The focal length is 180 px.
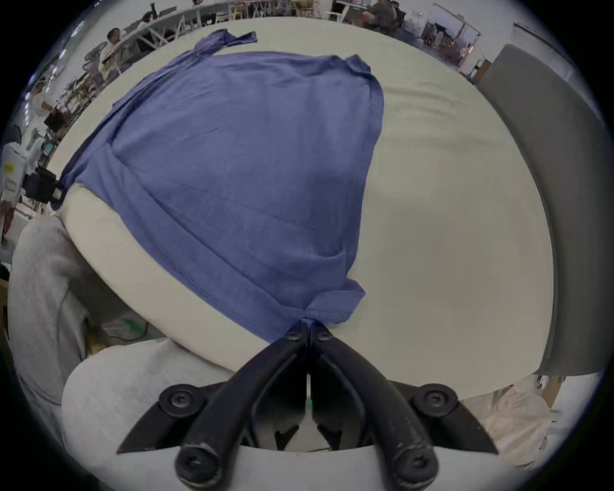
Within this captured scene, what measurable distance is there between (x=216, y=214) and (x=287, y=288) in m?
0.117

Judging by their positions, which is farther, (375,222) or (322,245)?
(322,245)

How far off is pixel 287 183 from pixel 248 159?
62 mm

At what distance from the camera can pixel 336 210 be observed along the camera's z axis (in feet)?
0.614

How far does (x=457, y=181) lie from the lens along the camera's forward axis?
0.156 m

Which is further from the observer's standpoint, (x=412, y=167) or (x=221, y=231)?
(x=221, y=231)

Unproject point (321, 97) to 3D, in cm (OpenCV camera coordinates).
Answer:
(2.2, -21.7, 20.7)

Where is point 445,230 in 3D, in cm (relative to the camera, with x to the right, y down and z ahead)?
(13.1, -1.5, 13.9)

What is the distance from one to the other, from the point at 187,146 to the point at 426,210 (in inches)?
12.40

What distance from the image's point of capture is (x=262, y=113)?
20.8 cm

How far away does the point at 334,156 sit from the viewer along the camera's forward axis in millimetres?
192

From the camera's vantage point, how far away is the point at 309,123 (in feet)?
0.660

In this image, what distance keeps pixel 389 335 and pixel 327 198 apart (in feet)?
0.474

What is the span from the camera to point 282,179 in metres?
0.194

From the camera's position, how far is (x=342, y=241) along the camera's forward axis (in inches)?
7.23

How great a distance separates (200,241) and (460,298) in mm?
281

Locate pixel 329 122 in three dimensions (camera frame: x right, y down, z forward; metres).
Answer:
(0.029, -0.159, 0.199)

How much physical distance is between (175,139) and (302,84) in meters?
0.216

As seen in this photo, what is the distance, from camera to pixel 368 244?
0.137 meters

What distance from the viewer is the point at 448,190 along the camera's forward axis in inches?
5.92

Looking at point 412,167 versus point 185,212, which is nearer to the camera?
point 412,167
